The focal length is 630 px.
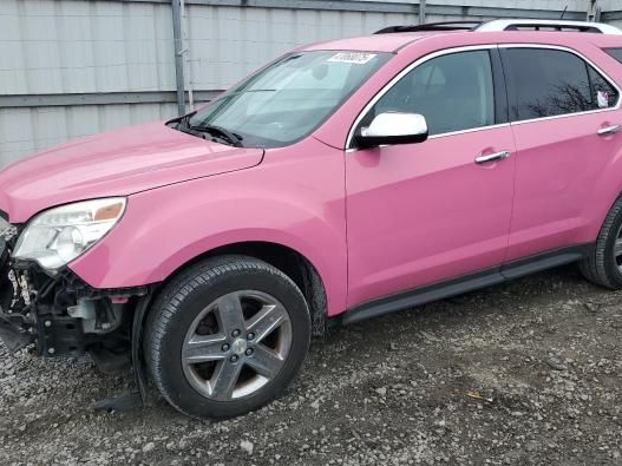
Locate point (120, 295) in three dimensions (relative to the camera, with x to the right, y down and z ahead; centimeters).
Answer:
(-80, 26, 270)

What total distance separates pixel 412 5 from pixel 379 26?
0.52 metres

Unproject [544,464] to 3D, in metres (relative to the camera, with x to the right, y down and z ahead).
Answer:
(1.02, 1.01, 2.72)

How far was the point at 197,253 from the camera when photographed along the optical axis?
9.13 ft

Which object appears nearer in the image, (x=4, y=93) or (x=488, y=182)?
(x=488, y=182)

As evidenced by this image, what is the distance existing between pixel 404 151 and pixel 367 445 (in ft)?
4.86

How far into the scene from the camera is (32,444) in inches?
117

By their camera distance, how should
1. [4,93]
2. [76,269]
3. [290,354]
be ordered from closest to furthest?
[76,269] → [290,354] → [4,93]

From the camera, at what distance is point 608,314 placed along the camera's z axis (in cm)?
419

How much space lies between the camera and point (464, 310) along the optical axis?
427 centimetres

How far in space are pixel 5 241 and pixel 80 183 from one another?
2.49ft

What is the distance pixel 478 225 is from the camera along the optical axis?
3619mm

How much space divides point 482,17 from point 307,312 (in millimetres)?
6854

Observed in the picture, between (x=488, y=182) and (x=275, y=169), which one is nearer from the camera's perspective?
(x=275, y=169)

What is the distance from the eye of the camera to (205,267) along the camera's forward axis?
9.41ft

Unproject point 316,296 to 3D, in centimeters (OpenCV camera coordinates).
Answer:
(3, 33, 324)

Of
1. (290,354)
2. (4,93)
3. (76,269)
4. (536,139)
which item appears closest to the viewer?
(76,269)

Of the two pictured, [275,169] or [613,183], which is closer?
[275,169]

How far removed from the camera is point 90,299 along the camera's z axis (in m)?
2.69

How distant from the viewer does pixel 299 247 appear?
9.96ft

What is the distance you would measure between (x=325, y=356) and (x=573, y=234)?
1.85 meters

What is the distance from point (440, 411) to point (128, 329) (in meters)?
1.57

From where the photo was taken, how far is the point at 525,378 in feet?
11.2
